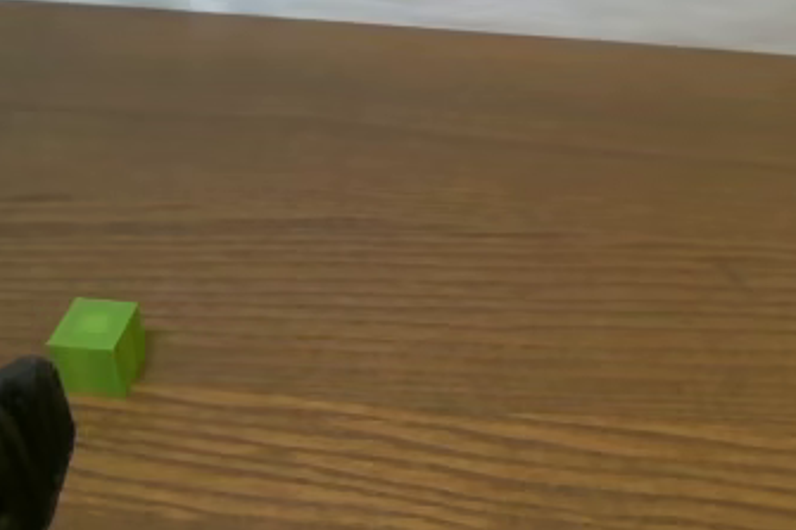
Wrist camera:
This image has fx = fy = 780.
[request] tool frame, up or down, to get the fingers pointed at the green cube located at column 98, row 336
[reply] Down.
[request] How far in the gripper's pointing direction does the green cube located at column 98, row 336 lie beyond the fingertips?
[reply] Approx. 6.3 in.
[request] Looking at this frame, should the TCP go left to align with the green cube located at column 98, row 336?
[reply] Yes.
